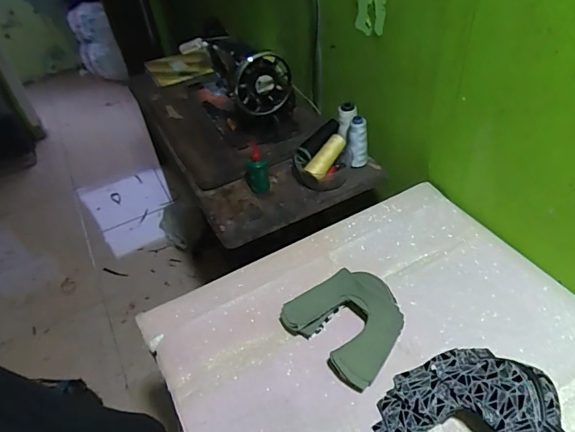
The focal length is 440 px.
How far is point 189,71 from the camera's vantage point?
128.2 centimetres

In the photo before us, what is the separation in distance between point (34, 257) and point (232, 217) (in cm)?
129.9

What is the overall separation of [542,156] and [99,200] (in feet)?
6.339

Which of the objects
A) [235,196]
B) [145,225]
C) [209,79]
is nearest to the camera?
[235,196]

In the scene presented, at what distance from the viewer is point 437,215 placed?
82.0 cm

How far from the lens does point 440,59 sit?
0.767 m

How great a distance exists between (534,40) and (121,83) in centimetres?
251.0

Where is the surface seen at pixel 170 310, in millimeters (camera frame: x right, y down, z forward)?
(-189, 153, 708)

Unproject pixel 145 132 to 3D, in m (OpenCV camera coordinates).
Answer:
(-0.777, -0.455, 2.392)

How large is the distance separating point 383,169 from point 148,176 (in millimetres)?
1553

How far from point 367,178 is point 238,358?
0.492 metres

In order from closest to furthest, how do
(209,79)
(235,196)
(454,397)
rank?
1. (454,397)
2. (235,196)
3. (209,79)

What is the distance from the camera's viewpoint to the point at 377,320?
0.641 m

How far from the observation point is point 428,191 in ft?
2.852

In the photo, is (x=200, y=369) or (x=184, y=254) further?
(x=184, y=254)

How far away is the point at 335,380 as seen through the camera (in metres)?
0.622

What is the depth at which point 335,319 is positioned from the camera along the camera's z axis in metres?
0.687

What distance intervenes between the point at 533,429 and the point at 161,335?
51.0 cm

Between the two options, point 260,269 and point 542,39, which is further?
point 260,269

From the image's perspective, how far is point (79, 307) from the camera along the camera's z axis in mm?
1648

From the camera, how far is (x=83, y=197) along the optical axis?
86.18 inches

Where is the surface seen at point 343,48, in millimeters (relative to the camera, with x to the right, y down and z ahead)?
(131, -394, 1026)
